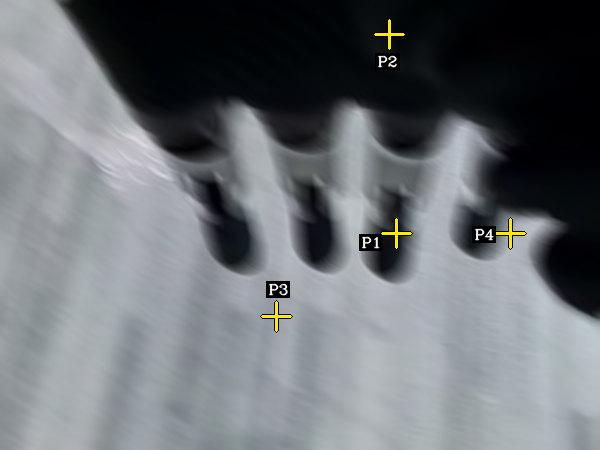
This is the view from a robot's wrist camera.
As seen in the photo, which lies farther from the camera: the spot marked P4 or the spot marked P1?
The spot marked P4 is deeper.
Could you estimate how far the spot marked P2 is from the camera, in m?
0.070 meters from the camera.
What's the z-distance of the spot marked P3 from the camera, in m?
0.614 meters from the camera.
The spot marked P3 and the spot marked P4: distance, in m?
~0.305 meters
